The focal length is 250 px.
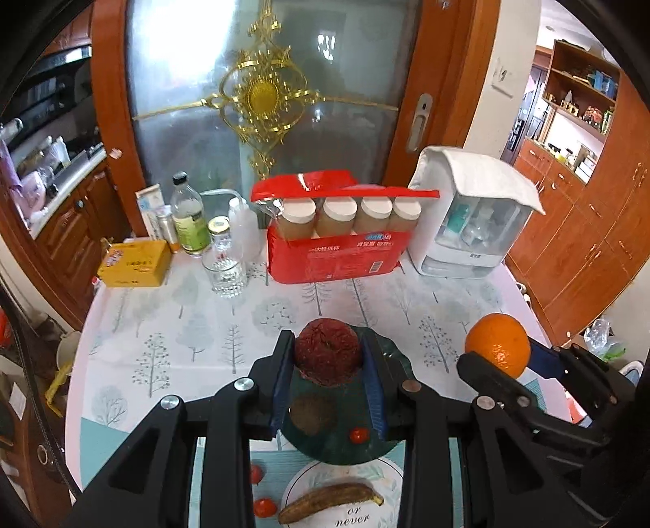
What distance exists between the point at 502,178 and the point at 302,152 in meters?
0.444

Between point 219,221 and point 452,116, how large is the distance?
23.69 inches

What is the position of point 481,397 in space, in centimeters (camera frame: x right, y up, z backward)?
(5.4, -4.2, -6.5)

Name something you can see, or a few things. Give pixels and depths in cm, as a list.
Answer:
- white patterned plate (366,479): 28.7 cm
- yellow box (134,264): 44.4 cm
- orange (498,350): 10.9 cm
- dark green scalloped plate (345,451): 31.0 cm
- small cherry tomato (358,436): 31.5 cm
- white dispenser box (471,215): 45.6 cm

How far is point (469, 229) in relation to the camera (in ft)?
1.580

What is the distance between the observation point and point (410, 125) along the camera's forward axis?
48.2cm

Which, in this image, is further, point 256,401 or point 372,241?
point 372,241

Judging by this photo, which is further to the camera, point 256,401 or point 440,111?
point 440,111

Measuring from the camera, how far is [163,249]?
487 mm

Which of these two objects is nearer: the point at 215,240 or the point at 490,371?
the point at 490,371

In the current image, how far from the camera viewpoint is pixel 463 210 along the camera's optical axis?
1.451ft

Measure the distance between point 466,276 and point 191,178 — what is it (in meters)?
0.744

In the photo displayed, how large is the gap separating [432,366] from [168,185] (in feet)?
2.363

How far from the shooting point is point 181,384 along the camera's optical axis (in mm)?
351

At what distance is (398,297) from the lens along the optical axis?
1.736 ft

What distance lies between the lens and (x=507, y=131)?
1.550 feet

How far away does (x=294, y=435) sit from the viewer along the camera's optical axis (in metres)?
0.311

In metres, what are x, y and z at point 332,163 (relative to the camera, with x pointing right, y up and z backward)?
(0.021, 0.270, -0.562)
